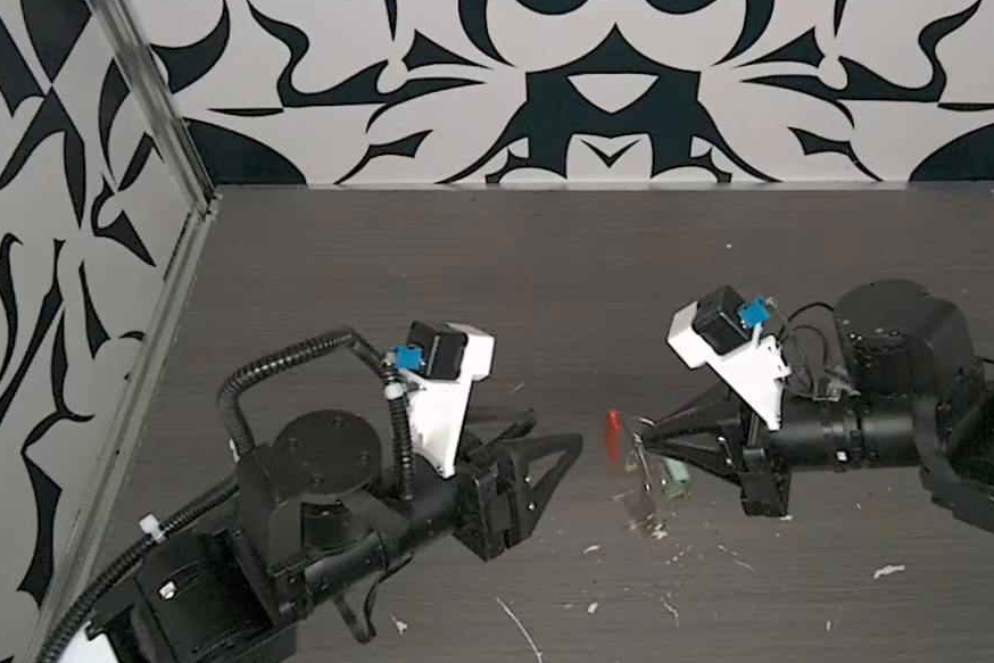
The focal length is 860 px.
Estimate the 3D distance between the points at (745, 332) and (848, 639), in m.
0.473
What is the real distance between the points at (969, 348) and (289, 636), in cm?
41.7
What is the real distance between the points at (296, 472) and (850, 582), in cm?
64.0
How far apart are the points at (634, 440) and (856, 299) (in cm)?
19.8
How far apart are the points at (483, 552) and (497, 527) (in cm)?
1.9
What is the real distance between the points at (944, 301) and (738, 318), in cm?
11.8
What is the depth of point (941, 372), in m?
0.481
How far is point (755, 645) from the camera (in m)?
0.845
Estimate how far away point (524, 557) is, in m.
0.894
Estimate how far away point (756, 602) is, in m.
0.867
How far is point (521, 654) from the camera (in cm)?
83.7
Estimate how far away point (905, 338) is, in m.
0.486
